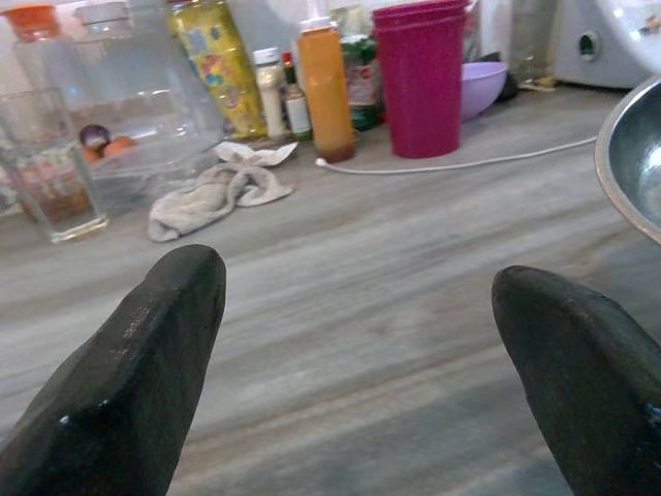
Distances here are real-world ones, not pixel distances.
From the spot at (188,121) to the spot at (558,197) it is 56.2cm.
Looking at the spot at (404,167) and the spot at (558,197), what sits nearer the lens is the spot at (558,197).
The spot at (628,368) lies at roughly 6.0cm from the camera.
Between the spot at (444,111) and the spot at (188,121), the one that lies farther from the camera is the spot at (188,121).
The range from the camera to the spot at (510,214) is 34.8cm.
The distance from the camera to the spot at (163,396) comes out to 6.7cm.
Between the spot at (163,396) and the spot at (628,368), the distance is 7.1cm.
